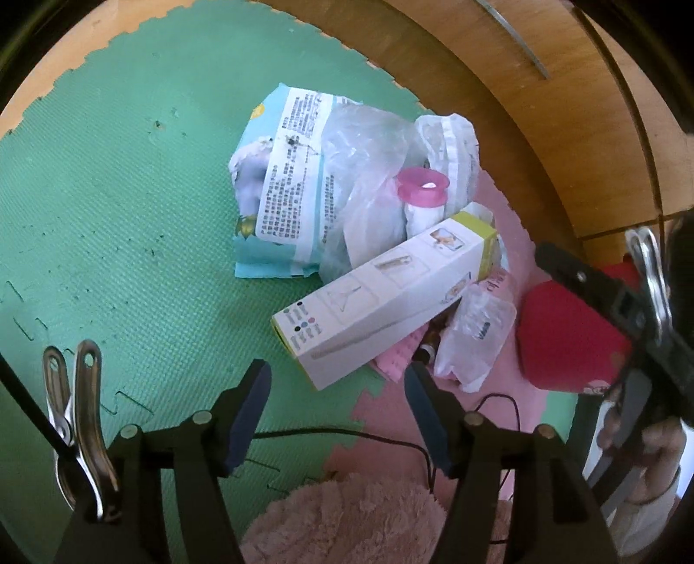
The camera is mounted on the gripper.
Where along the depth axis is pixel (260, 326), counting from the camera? about 206 millimetres
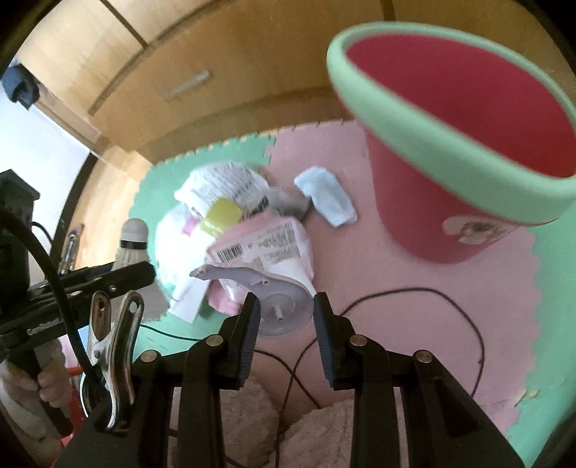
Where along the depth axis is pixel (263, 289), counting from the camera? about 122 millimetres
